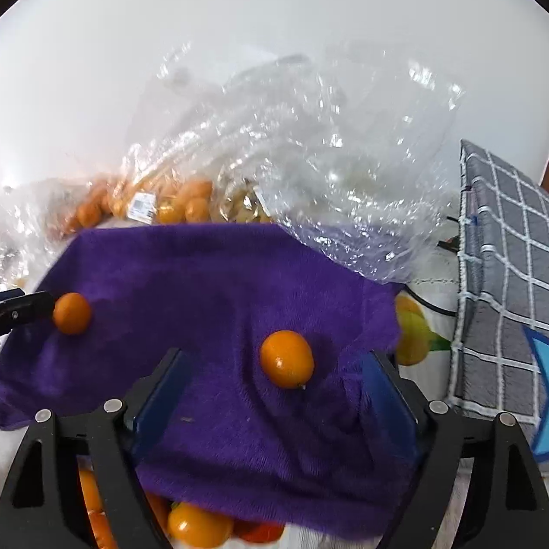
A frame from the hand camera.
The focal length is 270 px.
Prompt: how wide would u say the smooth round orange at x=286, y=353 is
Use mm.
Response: 31 millimetres.

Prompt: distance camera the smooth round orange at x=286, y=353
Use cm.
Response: 14.9 centimetres.

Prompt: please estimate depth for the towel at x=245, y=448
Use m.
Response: 0.133 metres.

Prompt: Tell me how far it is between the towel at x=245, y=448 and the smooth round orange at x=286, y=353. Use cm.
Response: 6.3 centimetres.

